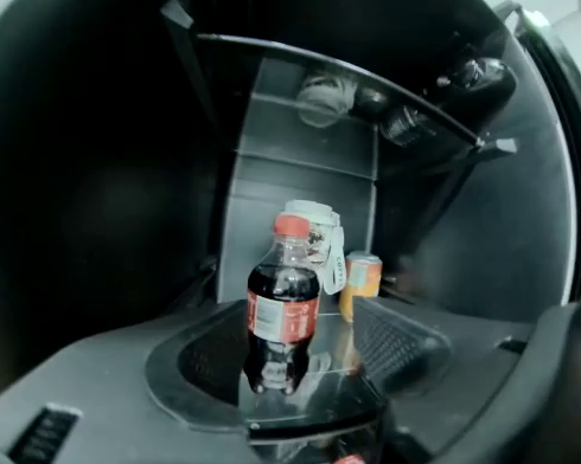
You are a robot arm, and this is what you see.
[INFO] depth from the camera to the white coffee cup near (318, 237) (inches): 10
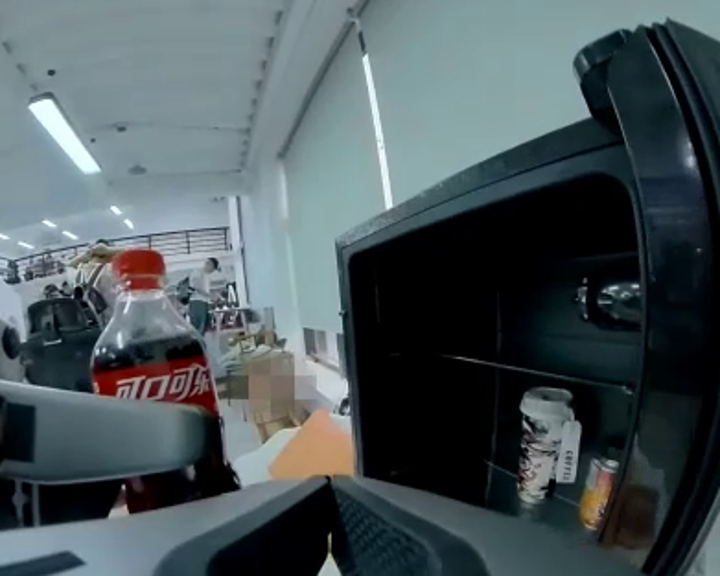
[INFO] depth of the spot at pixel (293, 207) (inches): 100
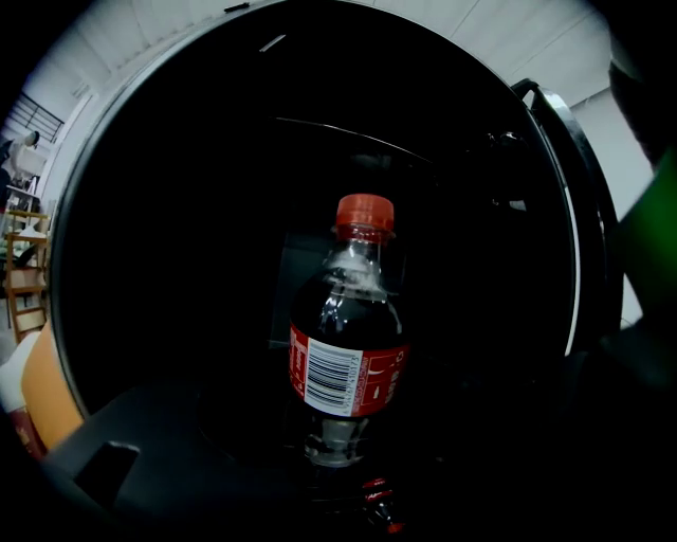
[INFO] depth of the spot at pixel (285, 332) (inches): 12
